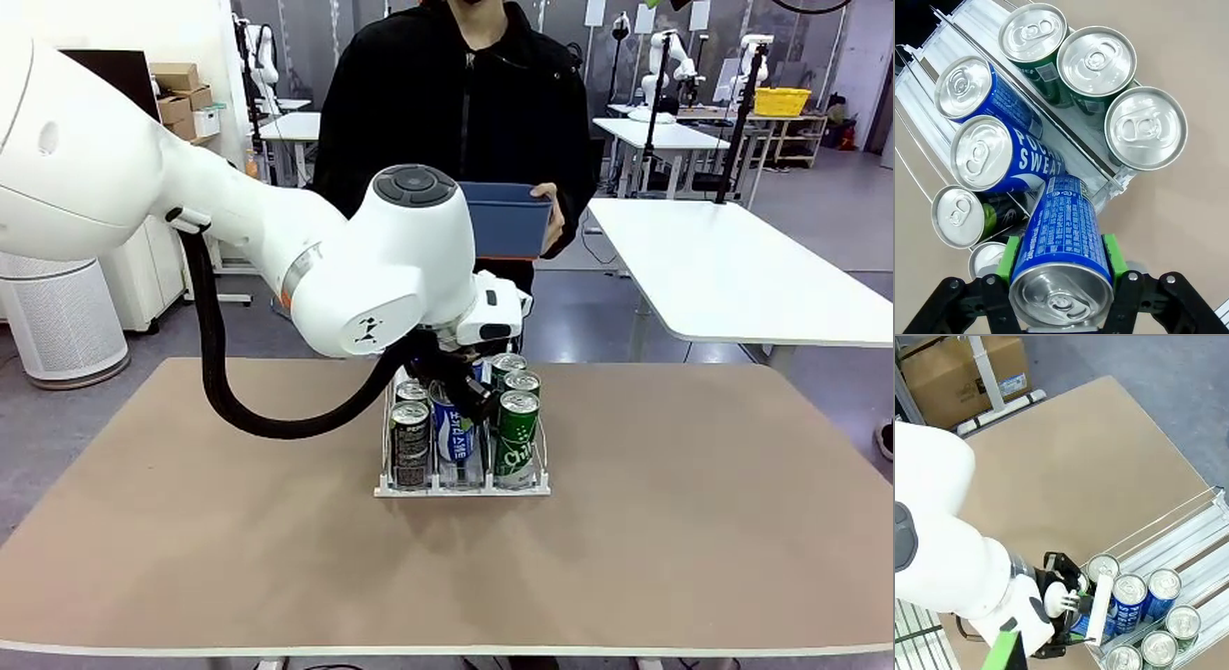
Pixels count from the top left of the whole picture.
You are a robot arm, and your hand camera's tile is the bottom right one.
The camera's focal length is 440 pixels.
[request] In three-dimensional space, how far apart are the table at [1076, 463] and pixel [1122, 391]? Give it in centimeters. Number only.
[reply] 23
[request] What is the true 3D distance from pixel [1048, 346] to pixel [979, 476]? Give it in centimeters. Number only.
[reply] 177
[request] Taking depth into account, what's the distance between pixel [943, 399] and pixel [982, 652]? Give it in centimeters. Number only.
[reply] 160
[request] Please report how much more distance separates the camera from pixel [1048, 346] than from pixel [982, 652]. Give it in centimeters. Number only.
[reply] 174
